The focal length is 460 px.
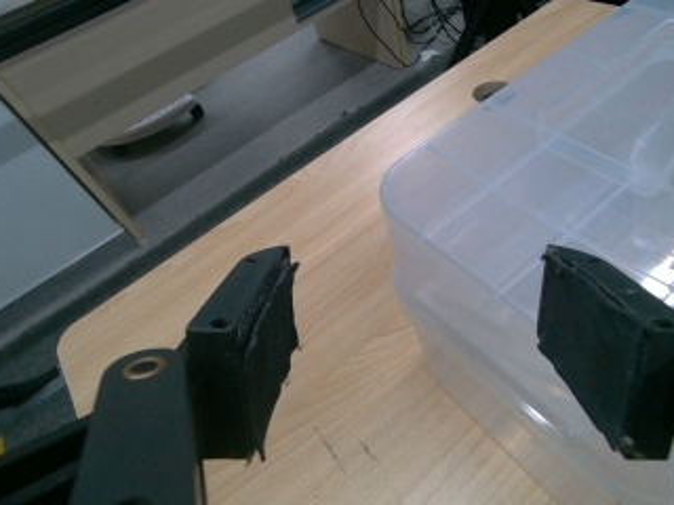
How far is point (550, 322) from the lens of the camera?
96 millimetres

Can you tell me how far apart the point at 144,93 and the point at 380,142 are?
102.8 cm

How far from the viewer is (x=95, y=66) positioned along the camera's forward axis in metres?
1.221

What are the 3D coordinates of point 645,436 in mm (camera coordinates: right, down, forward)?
(50, 30, 70)

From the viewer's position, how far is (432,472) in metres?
0.298

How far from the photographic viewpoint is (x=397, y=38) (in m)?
1.673

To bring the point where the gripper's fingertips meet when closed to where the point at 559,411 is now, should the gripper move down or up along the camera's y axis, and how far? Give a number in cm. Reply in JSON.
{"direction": "down", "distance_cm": 6.1}

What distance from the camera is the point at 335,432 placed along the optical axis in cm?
33.4

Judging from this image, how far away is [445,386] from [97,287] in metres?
1.363

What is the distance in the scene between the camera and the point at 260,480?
1.075ft

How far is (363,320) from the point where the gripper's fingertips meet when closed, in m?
0.280

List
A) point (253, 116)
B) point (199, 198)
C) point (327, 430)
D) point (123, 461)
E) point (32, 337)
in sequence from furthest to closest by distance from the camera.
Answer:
point (253, 116) → point (199, 198) → point (32, 337) → point (327, 430) → point (123, 461)

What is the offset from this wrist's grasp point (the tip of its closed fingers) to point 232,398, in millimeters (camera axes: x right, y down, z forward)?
(-34, 16, -40)

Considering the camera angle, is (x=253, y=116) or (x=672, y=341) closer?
(x=672, y=341)

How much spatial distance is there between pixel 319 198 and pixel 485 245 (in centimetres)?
32.6

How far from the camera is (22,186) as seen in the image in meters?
1.241

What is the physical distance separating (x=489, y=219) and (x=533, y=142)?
0.058 m

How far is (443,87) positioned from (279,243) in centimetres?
30.0

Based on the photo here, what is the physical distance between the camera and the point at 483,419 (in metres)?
0.292

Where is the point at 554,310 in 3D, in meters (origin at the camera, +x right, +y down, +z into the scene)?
(0.046, 0.012, 0.093)

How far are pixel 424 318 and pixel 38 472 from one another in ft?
0.683

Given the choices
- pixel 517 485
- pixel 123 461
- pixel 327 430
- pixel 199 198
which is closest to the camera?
pixel 123 461

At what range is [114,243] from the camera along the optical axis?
146.3 centimetres

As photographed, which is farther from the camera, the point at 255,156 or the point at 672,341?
the point at 255,156

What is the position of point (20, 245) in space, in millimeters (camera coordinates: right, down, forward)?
(-866, -21, 1310)

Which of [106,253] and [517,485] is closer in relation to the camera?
[517,485]

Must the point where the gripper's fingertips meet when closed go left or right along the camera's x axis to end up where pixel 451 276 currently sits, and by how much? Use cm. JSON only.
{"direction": "right", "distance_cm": 3.3}
